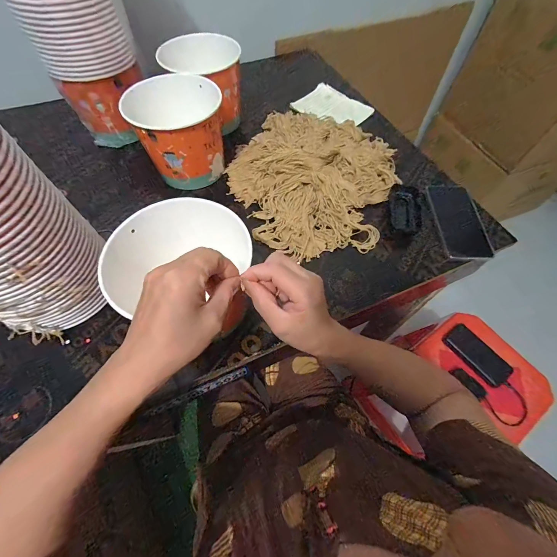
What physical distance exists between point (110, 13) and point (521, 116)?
1193mm

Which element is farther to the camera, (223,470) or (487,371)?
(487,371)

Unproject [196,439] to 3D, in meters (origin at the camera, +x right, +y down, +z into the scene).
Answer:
(-0.149, 0.291, 0.489)

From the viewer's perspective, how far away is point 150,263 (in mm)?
332

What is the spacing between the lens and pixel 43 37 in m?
0.433

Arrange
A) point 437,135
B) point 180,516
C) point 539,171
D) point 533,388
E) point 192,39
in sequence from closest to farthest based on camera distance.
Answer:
point 180,516 < point 192,39 < point 533,388 < point 539,171 < point 437,135

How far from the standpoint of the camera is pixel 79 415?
209 millimetres

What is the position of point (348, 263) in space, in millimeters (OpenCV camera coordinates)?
(116, -25, 452)

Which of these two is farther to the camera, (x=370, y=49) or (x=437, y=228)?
(x=370, y=49)

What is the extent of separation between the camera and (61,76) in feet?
1.542

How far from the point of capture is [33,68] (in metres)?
0.444

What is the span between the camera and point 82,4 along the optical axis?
425 millimetres

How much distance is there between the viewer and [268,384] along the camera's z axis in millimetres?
645

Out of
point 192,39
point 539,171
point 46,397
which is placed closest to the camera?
point 46,397

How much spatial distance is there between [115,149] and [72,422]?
0.586 meters

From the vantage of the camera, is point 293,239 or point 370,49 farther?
point 370,49

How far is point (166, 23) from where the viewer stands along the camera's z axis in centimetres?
62.6

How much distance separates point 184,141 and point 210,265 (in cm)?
31.6

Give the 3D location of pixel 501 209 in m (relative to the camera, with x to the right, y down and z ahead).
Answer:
(0.953, -0.293, 1.152)

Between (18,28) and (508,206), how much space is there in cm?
151.8

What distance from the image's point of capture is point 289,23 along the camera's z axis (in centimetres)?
85.6

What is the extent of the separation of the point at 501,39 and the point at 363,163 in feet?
2.720

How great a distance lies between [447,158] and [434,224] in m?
1.093
